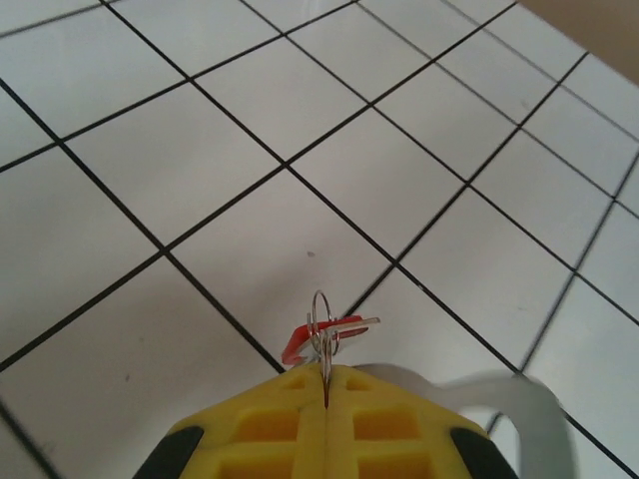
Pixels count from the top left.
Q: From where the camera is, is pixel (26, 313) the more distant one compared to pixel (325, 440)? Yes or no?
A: yes
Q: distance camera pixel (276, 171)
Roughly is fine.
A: 0.27 metres
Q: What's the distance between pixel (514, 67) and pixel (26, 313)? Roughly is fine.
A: 0.45 metres
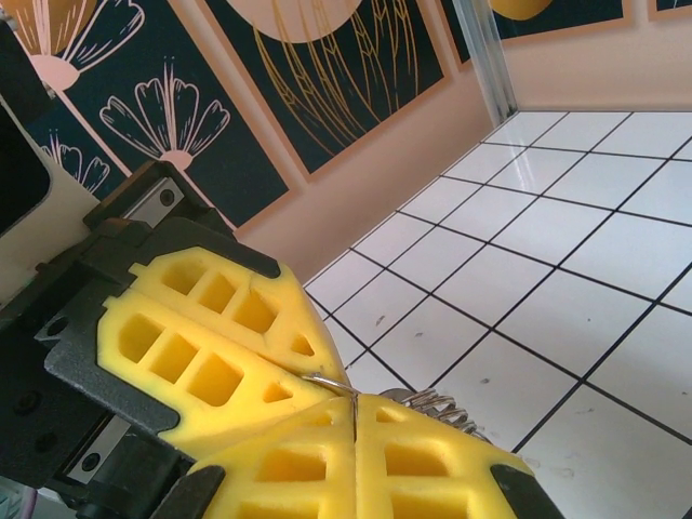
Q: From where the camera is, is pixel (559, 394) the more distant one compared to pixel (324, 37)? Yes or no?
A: no
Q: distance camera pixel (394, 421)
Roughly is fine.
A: 0.08 metres
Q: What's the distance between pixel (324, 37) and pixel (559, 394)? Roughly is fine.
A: 0.58 metres
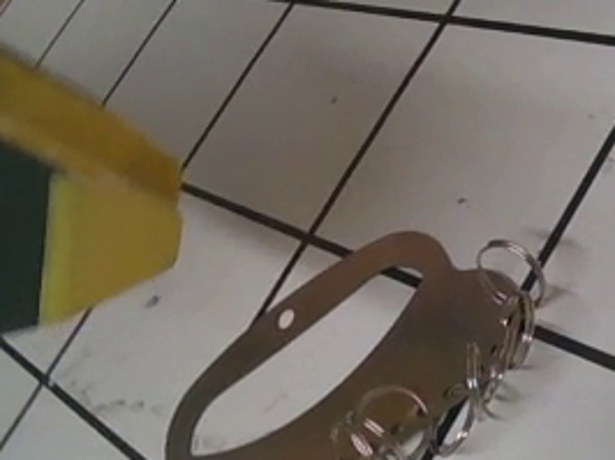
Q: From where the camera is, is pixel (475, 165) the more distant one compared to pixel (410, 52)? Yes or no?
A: no
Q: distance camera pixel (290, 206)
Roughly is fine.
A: 0.36 metres
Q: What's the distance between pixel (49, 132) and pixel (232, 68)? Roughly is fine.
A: 0.18 metres
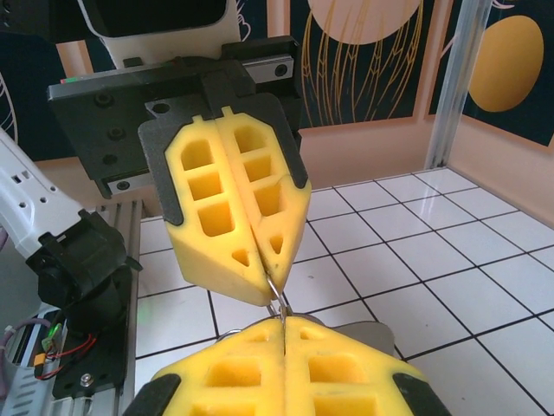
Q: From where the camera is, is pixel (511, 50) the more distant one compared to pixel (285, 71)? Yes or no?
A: yes
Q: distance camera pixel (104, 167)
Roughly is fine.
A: 0.14 metres
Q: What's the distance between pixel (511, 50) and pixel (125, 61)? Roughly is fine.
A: 0.78 metres
